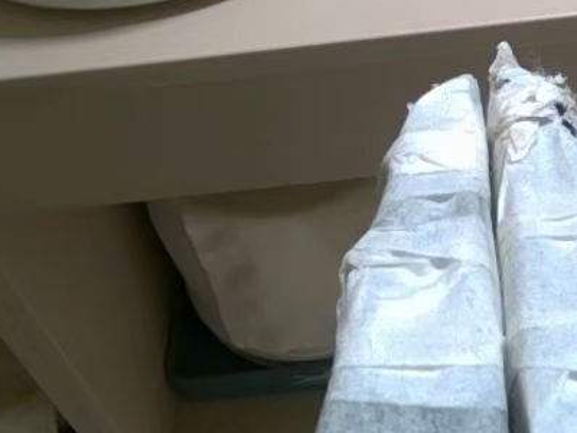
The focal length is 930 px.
Q: distance between pixel (188, 432) and pixel (107, 29) (inches)? -> 20 in
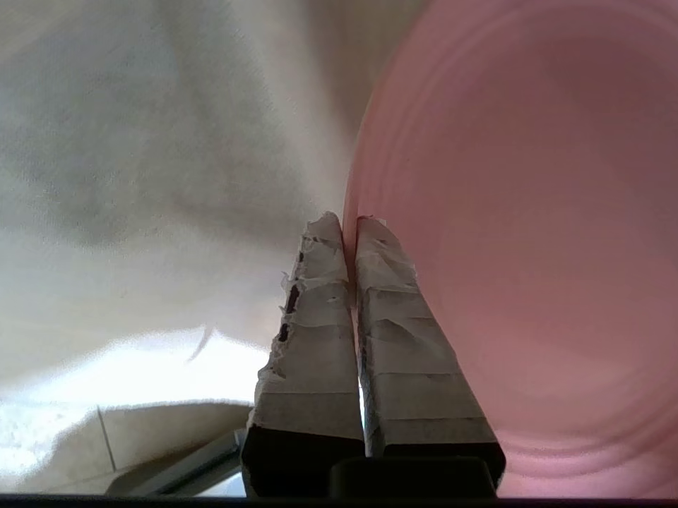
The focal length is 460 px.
Q: distance between the plate at (563, 247) and pixel (534, 29) (inches)? -> 4 in
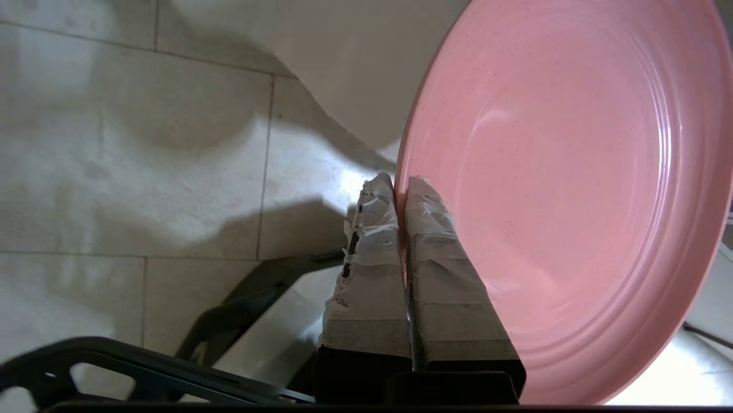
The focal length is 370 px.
Q: distance between the floor at (131, 171) and pixel (271, 264) (inches)? -> 11 in
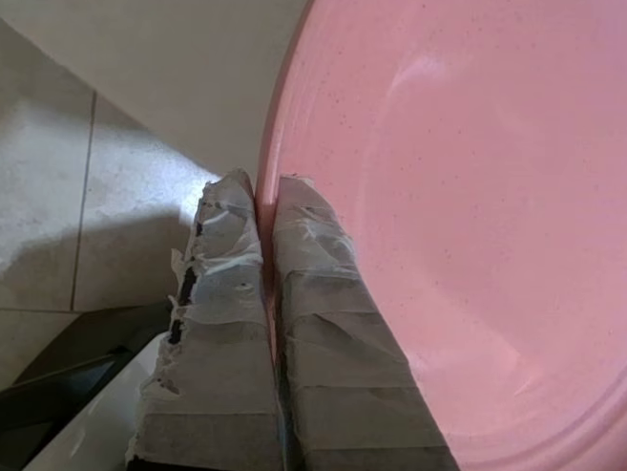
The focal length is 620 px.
Q: distance between pixel (231, 73) and the small round pink plate at (553, 198) (inches)? -> 19 in
